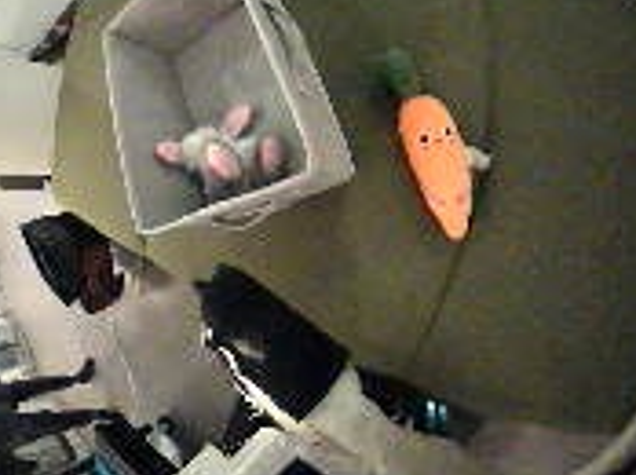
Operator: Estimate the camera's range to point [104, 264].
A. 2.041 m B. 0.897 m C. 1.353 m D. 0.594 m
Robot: B
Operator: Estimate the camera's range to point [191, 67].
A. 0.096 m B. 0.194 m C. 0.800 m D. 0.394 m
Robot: D
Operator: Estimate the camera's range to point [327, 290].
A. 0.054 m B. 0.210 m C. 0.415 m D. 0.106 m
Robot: C
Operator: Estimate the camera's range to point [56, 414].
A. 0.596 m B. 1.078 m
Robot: B
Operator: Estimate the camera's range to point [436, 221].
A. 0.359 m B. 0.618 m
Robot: A
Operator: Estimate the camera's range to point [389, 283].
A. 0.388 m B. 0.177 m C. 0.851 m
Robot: A
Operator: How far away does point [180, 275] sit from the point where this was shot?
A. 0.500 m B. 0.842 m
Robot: A
